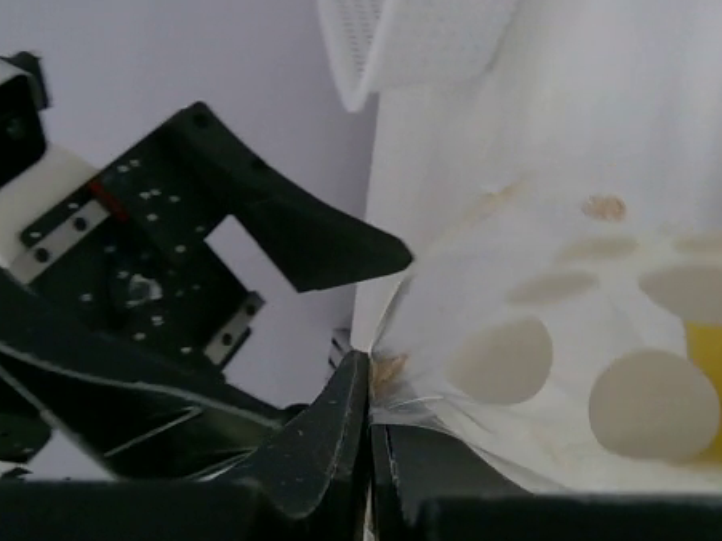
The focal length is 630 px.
* **pixel (535,29) vs pixel (407,160) farther:** pixel (407,160)
* **farther of pixel (4,367) and pixel (336,15):** pixel (336,15)
* **greater camera distance (pixel (128,21), pixel (497,120)):** pixel (128,21)
* **pixel (128,21) to pixel (537,136) dist (metres):** 0.52
* **pixel (537,136) distance to camera (metres):** 0.40
* **distance pixel (336,15) to pixel (407,160) (metres):** 0.16
